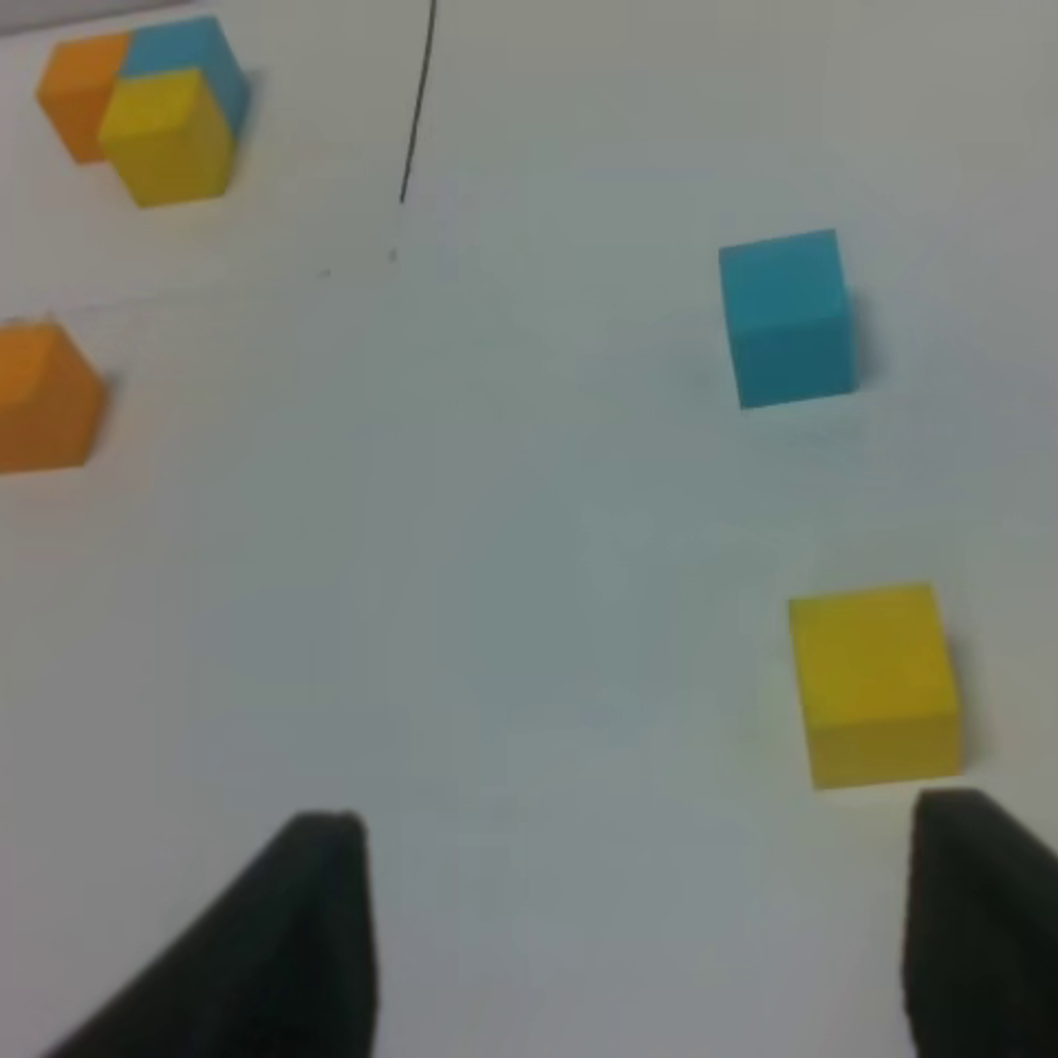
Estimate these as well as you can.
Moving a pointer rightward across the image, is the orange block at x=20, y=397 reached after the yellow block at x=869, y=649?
no

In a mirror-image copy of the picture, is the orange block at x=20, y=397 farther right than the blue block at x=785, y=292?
yes

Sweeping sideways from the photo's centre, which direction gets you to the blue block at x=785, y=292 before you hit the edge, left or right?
right

